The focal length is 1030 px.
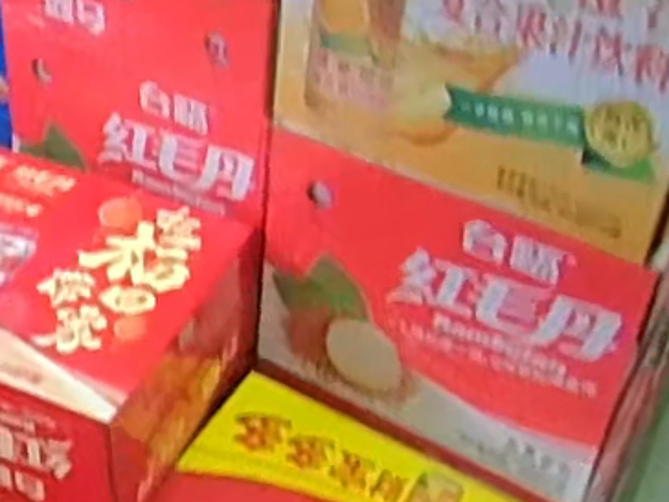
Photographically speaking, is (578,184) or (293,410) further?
(293,410)

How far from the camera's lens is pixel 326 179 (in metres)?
0.689

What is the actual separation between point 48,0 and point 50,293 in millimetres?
232

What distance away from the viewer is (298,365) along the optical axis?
2.612 feet

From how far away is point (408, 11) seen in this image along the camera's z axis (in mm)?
589

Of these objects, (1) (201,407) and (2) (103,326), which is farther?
(1) (201,407)

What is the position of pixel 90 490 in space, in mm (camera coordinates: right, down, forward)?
(-150, 147, 641)

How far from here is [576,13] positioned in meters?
0.532

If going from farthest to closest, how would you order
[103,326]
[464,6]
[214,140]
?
1. [214,140]
2. [103,326]
3. [464,6]

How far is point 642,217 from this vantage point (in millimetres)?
576

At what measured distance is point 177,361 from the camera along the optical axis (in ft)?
2.246

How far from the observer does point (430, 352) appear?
0.715 meters

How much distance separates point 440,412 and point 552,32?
11.89 inches

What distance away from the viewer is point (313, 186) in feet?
2.286

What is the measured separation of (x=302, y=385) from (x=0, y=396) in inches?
9.99

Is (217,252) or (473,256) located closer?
(473,256)

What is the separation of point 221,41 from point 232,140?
0.252 feet

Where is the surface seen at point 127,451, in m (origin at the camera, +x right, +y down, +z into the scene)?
(-0.129, 0.124, 0.645)

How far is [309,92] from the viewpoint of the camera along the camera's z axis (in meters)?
0.661

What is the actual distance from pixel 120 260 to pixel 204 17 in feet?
0.575

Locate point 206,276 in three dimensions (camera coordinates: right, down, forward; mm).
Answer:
(-89, 18, 716)

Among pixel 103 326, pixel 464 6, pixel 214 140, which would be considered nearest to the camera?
pixel 464 6

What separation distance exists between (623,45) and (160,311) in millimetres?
328
